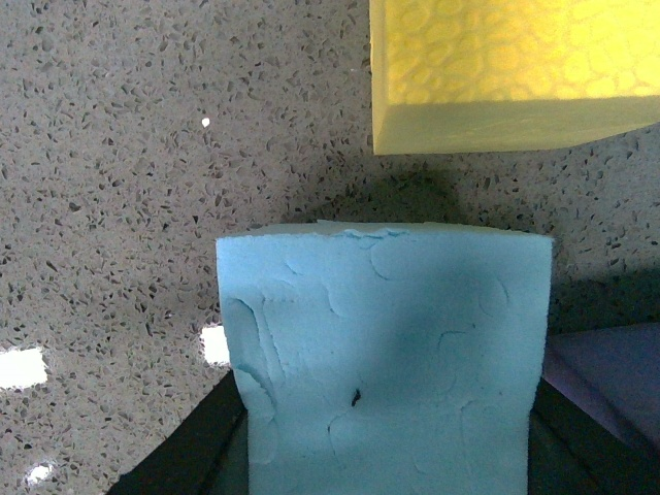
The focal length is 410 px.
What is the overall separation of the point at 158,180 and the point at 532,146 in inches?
4.35

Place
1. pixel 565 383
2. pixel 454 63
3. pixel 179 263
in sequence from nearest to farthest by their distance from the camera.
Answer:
pixel 454 63 → pixel 565 383 → pixel 179 263

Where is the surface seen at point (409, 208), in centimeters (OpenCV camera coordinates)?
(2.4, -1.3, 12.4)

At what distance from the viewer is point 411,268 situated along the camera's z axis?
0.232 ft

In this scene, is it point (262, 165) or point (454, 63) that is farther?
point (262, 165)

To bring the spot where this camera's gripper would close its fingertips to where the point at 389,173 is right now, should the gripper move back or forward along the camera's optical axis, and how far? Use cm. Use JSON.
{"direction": "forward", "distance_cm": 2.3}

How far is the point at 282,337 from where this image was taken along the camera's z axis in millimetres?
73

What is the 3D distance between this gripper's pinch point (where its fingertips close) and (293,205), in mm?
49

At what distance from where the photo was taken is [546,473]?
66 millimetres

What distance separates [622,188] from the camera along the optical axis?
119mm

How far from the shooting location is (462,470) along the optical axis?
74mm

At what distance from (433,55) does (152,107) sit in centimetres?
9.8

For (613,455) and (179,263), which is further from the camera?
(179,263)

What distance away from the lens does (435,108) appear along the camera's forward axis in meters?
0.064

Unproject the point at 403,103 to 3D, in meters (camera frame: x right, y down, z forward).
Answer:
(0.011, -0.022, 0.061)

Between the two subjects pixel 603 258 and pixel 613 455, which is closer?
pixel 613 455

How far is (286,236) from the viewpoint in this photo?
7.1 centimetres

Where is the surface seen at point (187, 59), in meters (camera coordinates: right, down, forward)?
(-0.043, -0.059, 0.123)

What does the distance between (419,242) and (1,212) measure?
138 mm

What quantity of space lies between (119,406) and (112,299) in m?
0.037

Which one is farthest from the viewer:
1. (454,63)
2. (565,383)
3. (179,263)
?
(179,263)

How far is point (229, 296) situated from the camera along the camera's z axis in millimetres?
73

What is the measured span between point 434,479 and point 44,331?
0.430 feet

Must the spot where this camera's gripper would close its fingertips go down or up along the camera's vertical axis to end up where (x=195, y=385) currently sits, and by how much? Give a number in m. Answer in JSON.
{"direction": "down", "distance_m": 0.021}

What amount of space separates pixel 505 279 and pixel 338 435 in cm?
4.1

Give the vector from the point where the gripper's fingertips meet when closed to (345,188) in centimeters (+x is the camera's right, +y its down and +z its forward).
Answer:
(-0.3, -4.2, 2.4)

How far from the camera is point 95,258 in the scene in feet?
0.433
